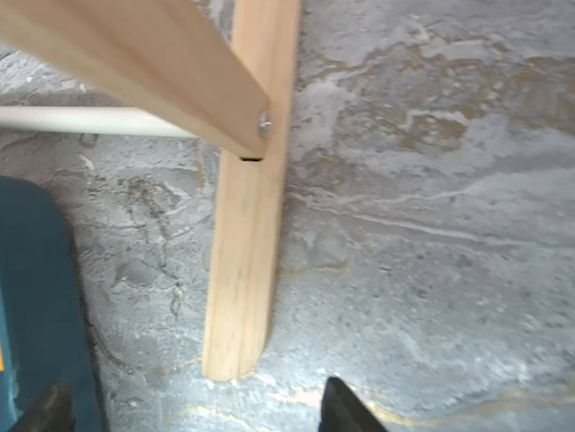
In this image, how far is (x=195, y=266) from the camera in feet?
0.633

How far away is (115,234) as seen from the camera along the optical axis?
7.82 inches

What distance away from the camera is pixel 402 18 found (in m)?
0.176

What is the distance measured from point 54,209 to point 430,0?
0.210 m

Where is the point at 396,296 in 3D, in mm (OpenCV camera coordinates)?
(44, 32, 181)

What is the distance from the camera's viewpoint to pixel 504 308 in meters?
0.175

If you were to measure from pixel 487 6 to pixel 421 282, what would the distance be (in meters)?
0.110

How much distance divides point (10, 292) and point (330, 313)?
5.75 inches

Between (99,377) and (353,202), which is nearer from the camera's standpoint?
(353,202)

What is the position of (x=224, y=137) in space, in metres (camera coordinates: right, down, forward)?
(-0.022, -0.025, 0.124)

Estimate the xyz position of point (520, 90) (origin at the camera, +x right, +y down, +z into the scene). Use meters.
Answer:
(0.089, -0.048, 0.172)

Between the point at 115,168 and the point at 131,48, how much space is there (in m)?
0.149

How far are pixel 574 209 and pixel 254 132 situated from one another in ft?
0.407

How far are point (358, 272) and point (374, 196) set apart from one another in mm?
33

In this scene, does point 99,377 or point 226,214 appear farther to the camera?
point 99,377

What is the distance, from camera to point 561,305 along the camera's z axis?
17.2 cm

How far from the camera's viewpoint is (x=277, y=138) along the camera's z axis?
0.580ft

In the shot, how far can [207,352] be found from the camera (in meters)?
0.183

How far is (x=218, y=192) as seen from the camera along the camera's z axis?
0.588 ft

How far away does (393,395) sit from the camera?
0.182 metres
